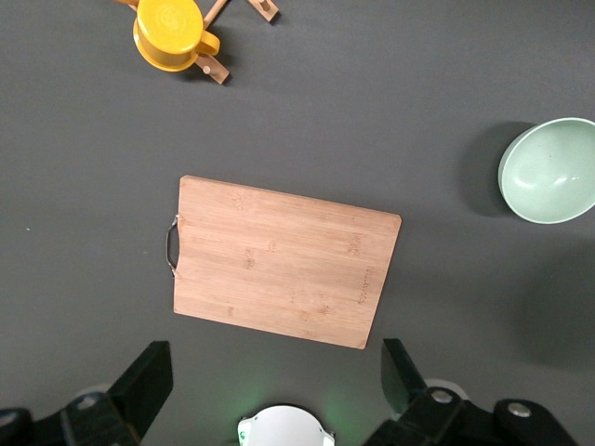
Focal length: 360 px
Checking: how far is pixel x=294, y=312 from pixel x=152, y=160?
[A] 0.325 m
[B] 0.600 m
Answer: A
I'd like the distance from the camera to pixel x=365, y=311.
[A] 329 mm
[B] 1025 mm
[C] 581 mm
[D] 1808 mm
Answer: C
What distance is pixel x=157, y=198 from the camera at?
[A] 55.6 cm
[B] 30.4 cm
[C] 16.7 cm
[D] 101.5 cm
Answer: A
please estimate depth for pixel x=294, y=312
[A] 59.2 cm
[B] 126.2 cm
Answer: A
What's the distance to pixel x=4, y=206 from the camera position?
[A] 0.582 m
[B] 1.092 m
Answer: A
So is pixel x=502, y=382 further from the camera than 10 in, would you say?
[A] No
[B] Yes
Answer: B
